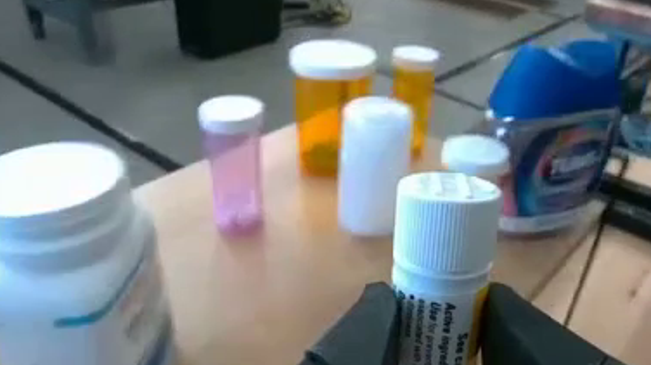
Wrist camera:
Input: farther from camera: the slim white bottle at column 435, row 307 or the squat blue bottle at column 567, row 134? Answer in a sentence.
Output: It would be the squat blue bottle.
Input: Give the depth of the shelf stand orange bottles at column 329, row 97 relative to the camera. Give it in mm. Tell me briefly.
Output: Depth: 299 mm.
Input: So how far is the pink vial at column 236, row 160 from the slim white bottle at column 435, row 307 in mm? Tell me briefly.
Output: About 173 mm apart.
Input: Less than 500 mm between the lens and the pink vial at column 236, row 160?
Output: yes
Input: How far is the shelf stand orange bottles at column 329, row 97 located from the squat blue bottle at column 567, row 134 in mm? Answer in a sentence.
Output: It's about 122 mm.
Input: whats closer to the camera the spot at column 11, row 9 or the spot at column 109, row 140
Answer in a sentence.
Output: The nearer one is the spot at column 109, row 140.
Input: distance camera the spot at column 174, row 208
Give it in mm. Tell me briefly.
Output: Close to 293 mm.
